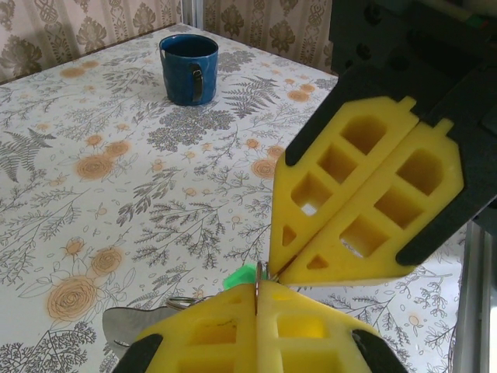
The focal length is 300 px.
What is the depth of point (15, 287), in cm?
26.7
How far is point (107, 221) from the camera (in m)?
0.326
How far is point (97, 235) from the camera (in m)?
0.312
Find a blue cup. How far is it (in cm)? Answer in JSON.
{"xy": [188, 69], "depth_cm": 44.0}
